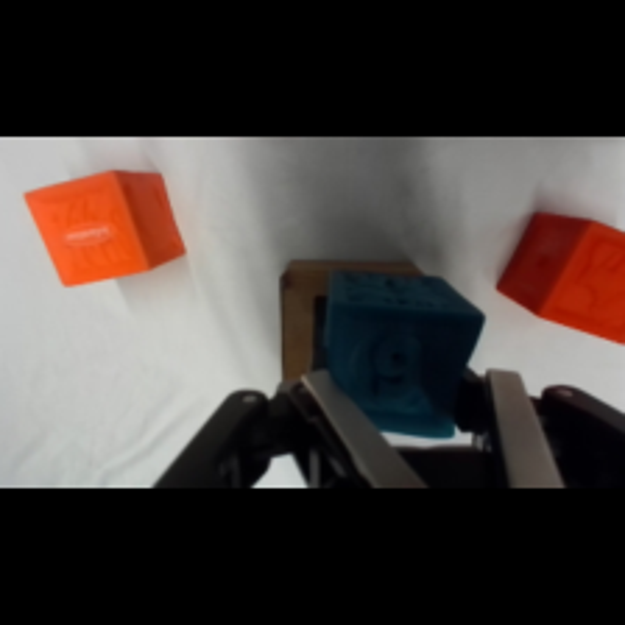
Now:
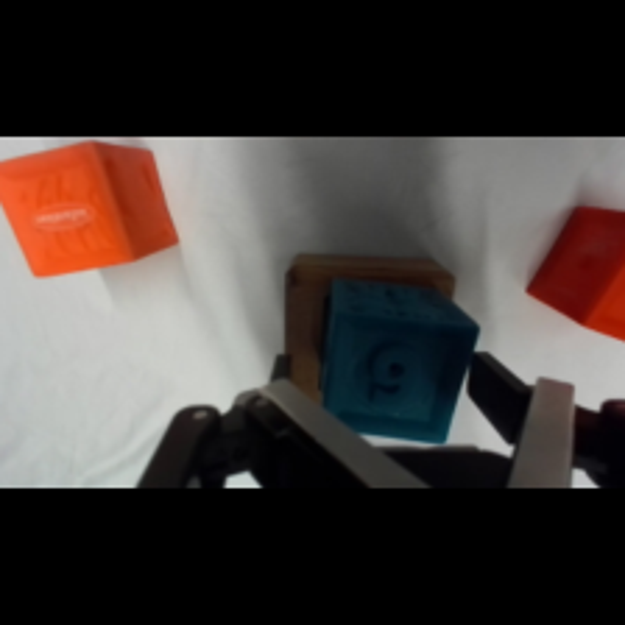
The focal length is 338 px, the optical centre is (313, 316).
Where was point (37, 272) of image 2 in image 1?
[66, 281]
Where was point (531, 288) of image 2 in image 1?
[500, 285]
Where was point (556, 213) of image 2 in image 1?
[518, 218]
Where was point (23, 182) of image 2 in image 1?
[55, 206]
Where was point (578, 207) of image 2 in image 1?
[537, 213]
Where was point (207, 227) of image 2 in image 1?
[211, 239]
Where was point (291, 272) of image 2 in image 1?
[285, 275]
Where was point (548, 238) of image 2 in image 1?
[512, 240]
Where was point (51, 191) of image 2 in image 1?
[79, 212]
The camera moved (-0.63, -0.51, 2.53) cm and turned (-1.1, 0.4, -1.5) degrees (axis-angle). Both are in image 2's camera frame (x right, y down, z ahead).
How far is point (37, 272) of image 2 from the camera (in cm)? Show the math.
Same point in image 1: (66, 281)
Lens distortion: small
Without the rotation = (66, 281) rotated by (1.1, -0.4, 1.5) degrees = (63, 268)
Parallax in x = 63 - 37 = 26 px
Pixels from centre = 63 - 313 = -250 px
Depth = (focal length × move right - pixels from centre × move ahead) / parallax = (338 × (-0.63) - (-250) × 2.53) / 26 = (-212.94 - (-632.5)) / 26 = 419.56 / 26 = 16.1 cm
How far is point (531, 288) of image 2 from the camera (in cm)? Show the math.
Same point in image 1: (500, 285)
Lens distortion: small
Without the rotation = (500, 285) rotated by (1.1, -0.4, 1.5) degrees = (498, 283)
Parallax in x = 498 - 531 = -33 px
Pixels from centre = 498 - 313 = 185 px
Depth = (focal length × move right - pixels from centre × move ahead) / parallax = (338 × (-0.63) - 185 × 2.53) / (-33) = (-212.94 - 468.05) / (-33) = -680.99 / (-33) = 20.6 cm
